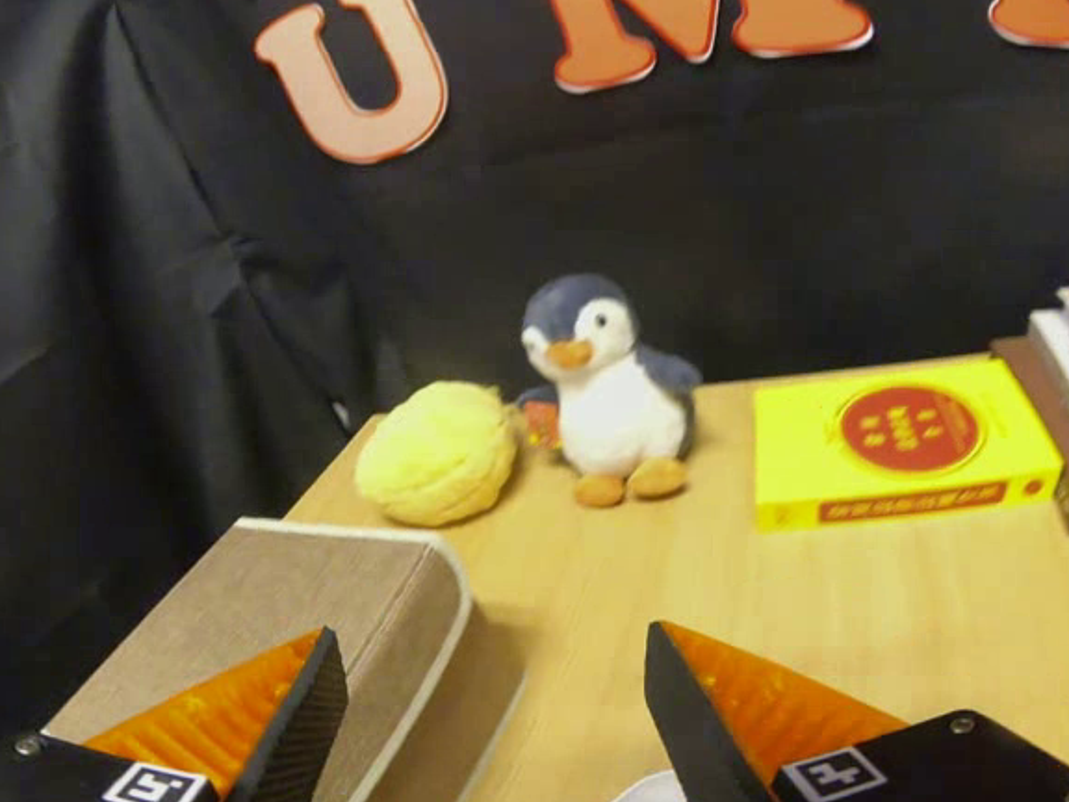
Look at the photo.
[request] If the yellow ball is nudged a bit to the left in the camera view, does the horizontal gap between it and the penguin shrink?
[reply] no
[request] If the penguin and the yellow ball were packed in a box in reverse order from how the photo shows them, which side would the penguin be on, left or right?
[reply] left
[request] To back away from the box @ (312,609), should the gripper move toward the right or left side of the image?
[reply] right
